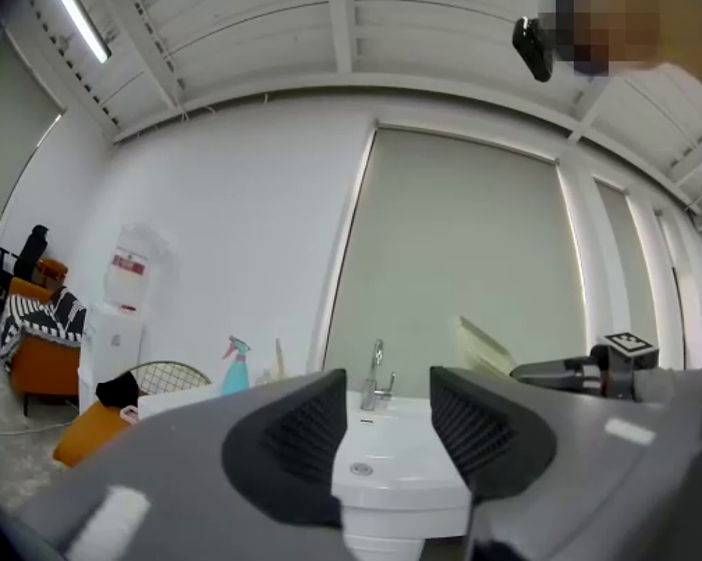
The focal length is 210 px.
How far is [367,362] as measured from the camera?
3.060 feet

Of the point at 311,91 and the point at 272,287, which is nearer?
the point at 272,287

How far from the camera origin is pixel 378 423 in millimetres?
634

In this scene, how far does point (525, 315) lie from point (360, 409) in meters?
0.952

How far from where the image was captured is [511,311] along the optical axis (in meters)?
0.894

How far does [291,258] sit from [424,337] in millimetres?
718

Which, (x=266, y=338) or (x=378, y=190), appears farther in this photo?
(x=378, y=190)

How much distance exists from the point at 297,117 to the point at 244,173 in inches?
23.83

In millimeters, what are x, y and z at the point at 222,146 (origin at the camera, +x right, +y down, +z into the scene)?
(-1033, -1003, 1364)

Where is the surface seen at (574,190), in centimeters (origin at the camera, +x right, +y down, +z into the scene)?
(161.4, -66.7, 93.1)

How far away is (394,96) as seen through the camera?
1.270 meters

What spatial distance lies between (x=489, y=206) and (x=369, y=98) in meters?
1.234

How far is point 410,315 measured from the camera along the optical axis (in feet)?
3.176

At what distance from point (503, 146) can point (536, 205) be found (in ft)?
1.865

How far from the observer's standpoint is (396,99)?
1.255m

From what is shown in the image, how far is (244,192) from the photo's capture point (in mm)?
1150

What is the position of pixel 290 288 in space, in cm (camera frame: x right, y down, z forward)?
(-26.5, 3.7, 92.1)

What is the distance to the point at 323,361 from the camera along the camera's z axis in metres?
0.961

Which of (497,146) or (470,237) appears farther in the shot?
(497,146)

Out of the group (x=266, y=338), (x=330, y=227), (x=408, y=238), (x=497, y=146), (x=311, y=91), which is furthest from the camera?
(x=311, y=91)

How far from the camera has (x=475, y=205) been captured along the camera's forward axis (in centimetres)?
109.4

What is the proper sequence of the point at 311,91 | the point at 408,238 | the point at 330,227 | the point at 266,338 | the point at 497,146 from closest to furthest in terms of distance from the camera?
the point at 266,338 < the point at 330,227 < the point at 408,238 < the point at 497,146 < the point at 311,91

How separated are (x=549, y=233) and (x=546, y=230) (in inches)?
1.07
